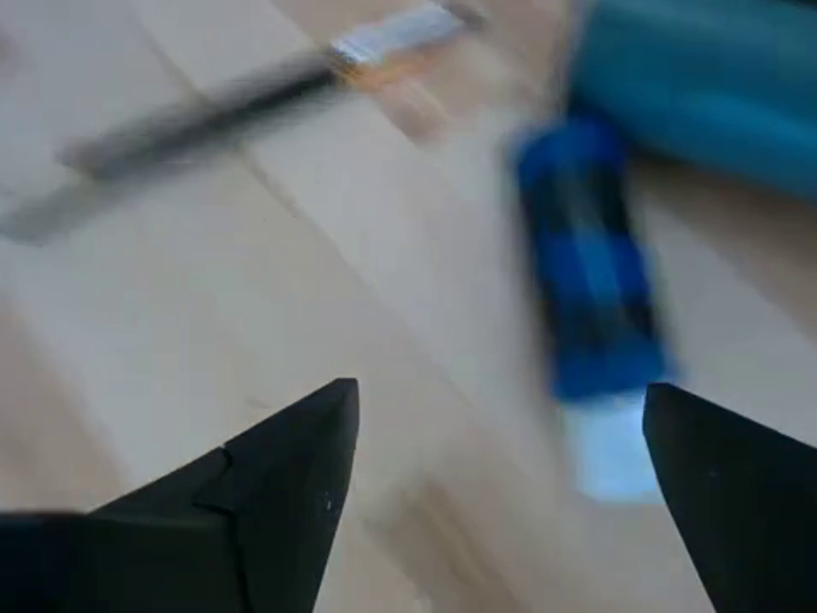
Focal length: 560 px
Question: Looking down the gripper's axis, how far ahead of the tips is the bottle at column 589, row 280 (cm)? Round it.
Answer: Something like 4 centimetres.

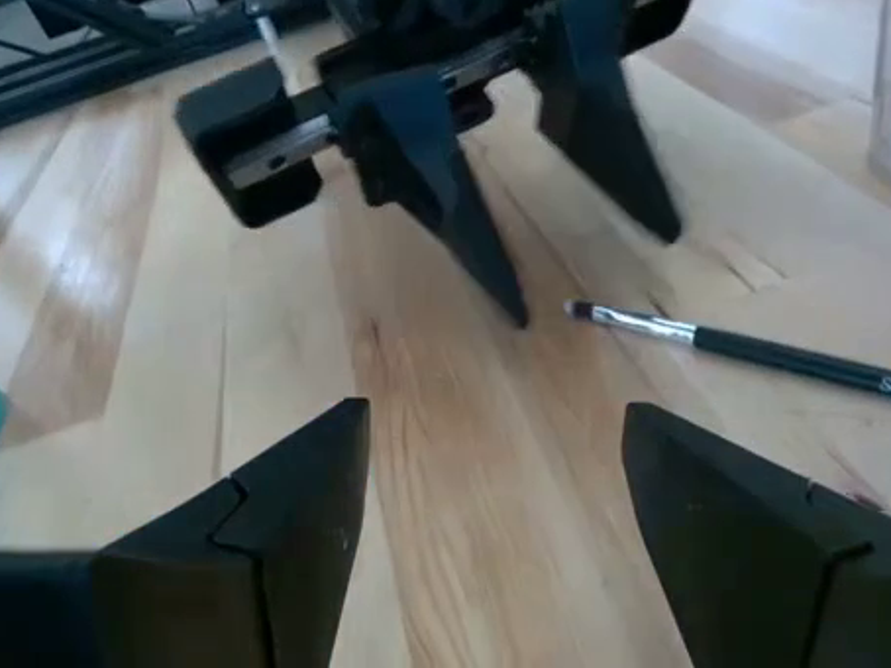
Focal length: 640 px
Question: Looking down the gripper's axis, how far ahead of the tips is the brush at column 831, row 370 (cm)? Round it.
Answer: Something like 5 centimetres.

